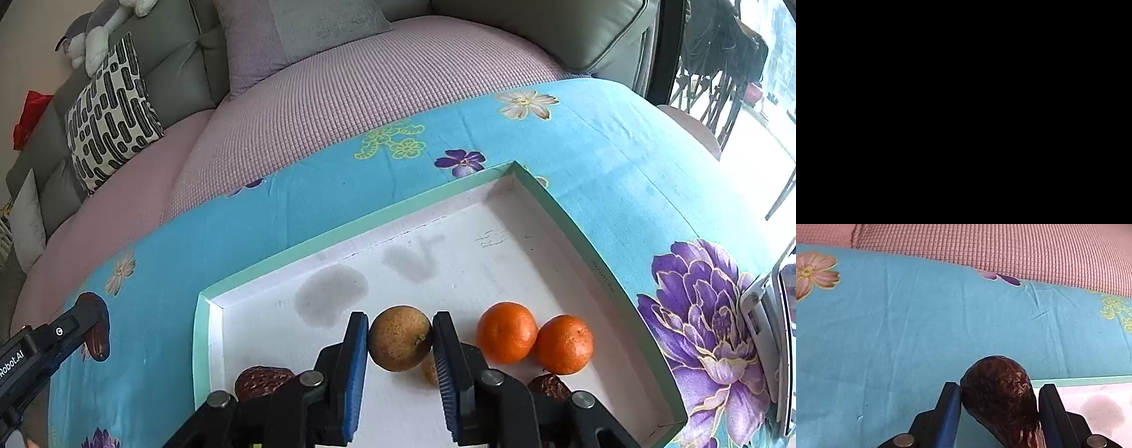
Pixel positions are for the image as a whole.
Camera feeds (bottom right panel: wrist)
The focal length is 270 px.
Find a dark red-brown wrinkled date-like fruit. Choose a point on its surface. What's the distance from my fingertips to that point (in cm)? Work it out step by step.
Where the fingertips would meet: at (996, 389), depth ≈ 13.1 cm
Dark red-brown wrinkled date-like fruit: at (1005, 407), depth ≈ 11.4 cm
Forward = object depth - fingertip depth = 11.4 - 13.1 = -1.7 cm
Right of the fingertips ≈ 0.4 cm
Down from the fingertips ≈ 0.4 cm
Total distance = √(forward² + right² + down²) = √((-1.7)² + 0.4² + 0.4²) = 1.8 cm
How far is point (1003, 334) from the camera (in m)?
0.294
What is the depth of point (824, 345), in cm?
21.8
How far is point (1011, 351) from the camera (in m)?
0.283
